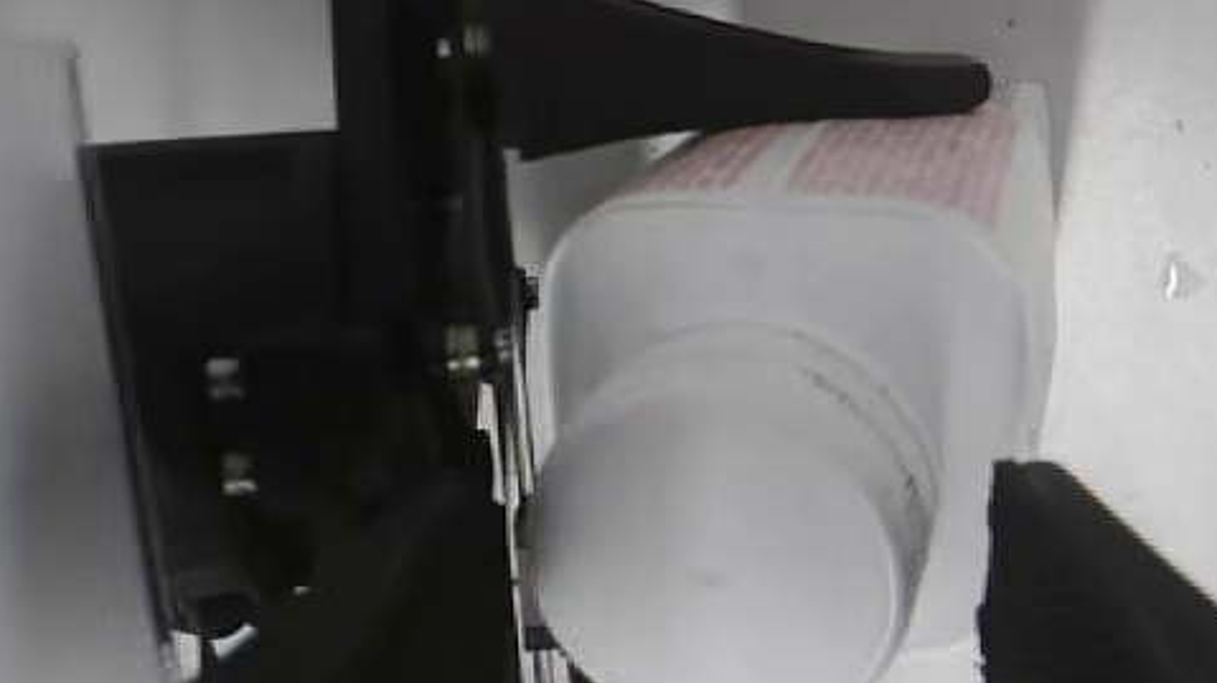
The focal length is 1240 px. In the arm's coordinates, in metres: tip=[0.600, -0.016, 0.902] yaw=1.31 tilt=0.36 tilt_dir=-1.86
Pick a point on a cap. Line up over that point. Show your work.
Cap: pixel (725, 572)
Where the gripper would land: (741, 558)
Gap right in the picture ≈ 0.003 m
Gap up in the picture ≈ 0.006 m
Picture right, in the arm's axes = (cos(yaw), sin(yaw)) = (cos(1.31), sin(1.31)) = (0.258, 0.966)
Picture up, in the arm's axes = (-sin(yaw), cos(yaw)) = (-0.966, 0.258)
Move = gap right × picture right + gap up × picture up = 0.003 × (0.258, 0.966) + 0.006 × (-0.966, 0.258) = (-0.005, 0.004) m
New position = tip + move = (0.600, -0.016) + (-0.005, 0.004) = (0.595, -0.012) m
Length of the move = √((-0.005)² + 0.004²) = 0.006 m
Lined up to begin with (within 0.02 m)? 0.006 < 0.02, so yes
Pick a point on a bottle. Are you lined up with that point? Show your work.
Bottle: pixel (799, 321)
Where the gripper would land: (741, 558)
Gap right in the picture ≈ 0.003 m
Gap up in the picture ≈ 0.023 m
Picture right, in the arm's axes = (cos(yaw), sin(yaw)) = (cos(1.31), sin(1.31)) = (0.258, 0.966)
Picture up, in the arm's axes = (-sin(yaw), cos(yaw)) = (-0.966, 0.258)
Move = gap right × picture right + gap up × picture up = 0.003 × (0.258, 0.966) + 0.023 × (-0.966, 0.258) = (-0.021, 0.009) m
New position = tip + move = (0.600, -0.016) + (-0.021, 0.009) = (0.579, -0.007) m
Length of the move = √((-0.021)² + 0.009²) = 0.023 m
Lined up (within 0.02 m)? 0.023 ≥ 0.02, so no
